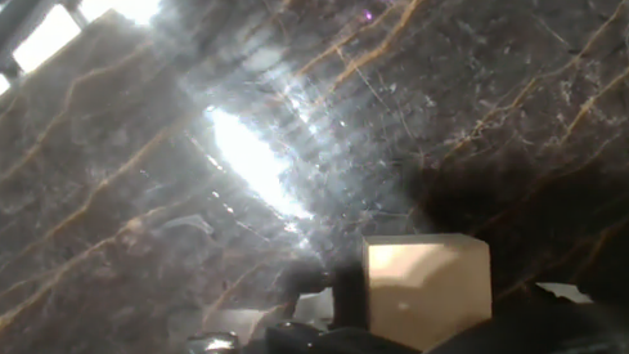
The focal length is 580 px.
distance from camera to point (x=557, y=273) (centimeters)?
Answer: ~28.1 centimetres
How far would I have to move to get from point (x=557, y=273) to point (x=178, y=186) in a straight line (centimeters)?
Answer: ~19.0 centimetres
How far from the camera would you say point (x=455, y=110) is (centimeters)?
Answer: ~28.2 centimetres
In this picture, how far from the camera is point (x=178, y=186) (centimeters)?
Answer: ~28.8 centimetres
Give the depth of point (x=153, y=119) relative to the camera. In centimeters, please.
Answer: ~28.8 centimetres
what is distance of point (x=91, y=191) to the camera
In centimeters, please.
Answer: ~29.0 centimetres
What's the camera's distance to point (x=245, y=276) (centimeters)?
Answer: ~28.7 centimetres
how far is it point (x=91, y=191) to point (x=153, y=119)
In centimeters, please.
Answer: ~4.6 centimetres
